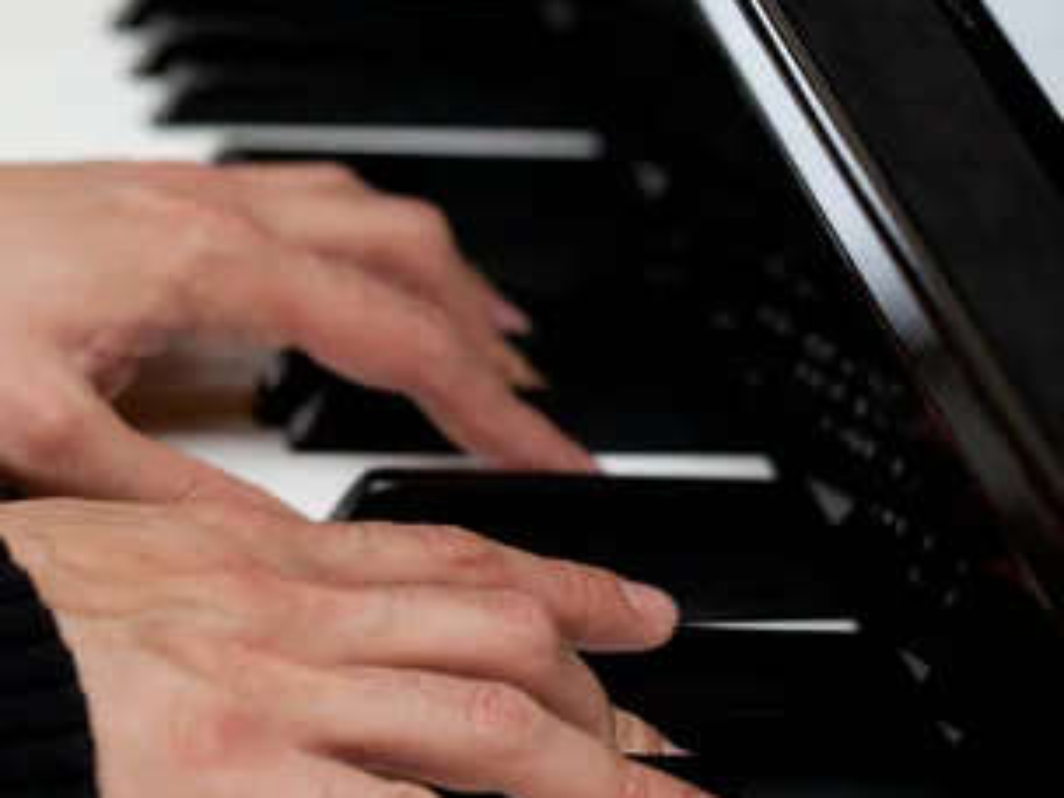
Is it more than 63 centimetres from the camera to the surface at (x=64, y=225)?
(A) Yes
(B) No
(A) Yes
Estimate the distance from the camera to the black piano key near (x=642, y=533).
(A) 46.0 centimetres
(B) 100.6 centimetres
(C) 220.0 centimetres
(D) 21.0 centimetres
(B) 100.6 centimetres
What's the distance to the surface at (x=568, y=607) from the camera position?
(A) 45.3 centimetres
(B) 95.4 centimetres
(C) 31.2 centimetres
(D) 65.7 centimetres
(B) 95.4 centimetres
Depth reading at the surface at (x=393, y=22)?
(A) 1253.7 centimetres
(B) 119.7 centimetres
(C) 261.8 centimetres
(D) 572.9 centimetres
(B) 119.7 centimetres
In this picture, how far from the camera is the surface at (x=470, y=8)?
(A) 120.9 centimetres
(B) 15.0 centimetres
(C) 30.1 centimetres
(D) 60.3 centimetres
(A) 120.9 centimetres
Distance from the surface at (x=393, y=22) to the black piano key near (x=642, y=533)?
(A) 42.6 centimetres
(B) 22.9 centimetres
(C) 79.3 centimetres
(B) 22.9 centimetres
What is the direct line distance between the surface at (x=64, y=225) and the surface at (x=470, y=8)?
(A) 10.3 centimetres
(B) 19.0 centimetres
(B) 19.0 centimetres
